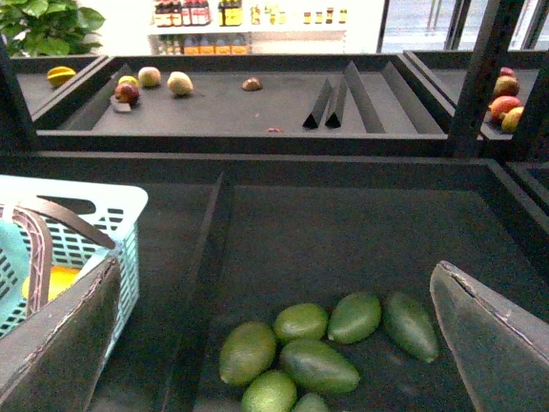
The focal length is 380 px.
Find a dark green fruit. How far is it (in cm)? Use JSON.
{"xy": [408, 323], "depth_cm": 51.0}
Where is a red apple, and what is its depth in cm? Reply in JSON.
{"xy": [126, 92], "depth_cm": 128.4}
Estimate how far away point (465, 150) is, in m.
0.830
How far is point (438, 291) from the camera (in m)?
0.097
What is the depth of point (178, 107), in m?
1.272
